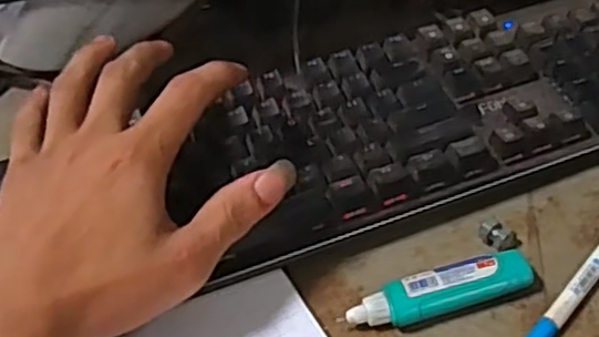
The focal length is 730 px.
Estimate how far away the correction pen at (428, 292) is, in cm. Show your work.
Opposite edges: (346, 321), (530, 264)
Physical size across the line of sight ≈ 9.2 cm
Size in the image = √((530 − 346)² + (321 − 264)²) = 193 px
Depth = focal length × physical size / size in the image = 730 × 9.2 / 193 = 34.8 cm
